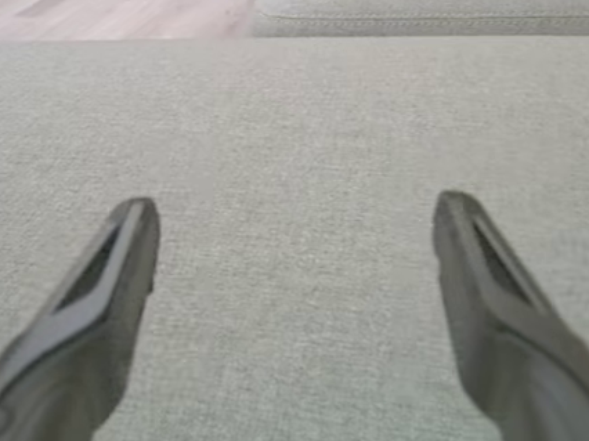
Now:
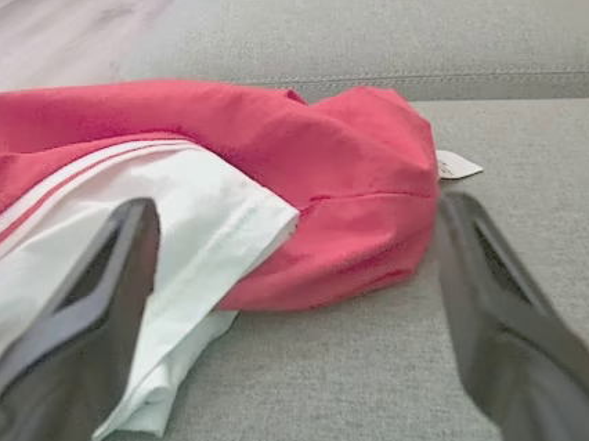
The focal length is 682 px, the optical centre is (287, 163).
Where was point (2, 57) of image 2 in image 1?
[121, 1]
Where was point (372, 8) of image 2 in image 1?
out of view
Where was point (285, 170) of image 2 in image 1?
moved
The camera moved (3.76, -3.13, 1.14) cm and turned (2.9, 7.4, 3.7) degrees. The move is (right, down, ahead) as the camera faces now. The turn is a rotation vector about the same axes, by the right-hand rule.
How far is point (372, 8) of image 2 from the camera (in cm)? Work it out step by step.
Same point in image 1: out of view, so can't triangulate
Depth ≈ 69.3 cm
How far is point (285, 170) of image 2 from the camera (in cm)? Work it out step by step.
Same point in image 1: it moved, so can't triangulate
Depth ≈ 28.3 cm
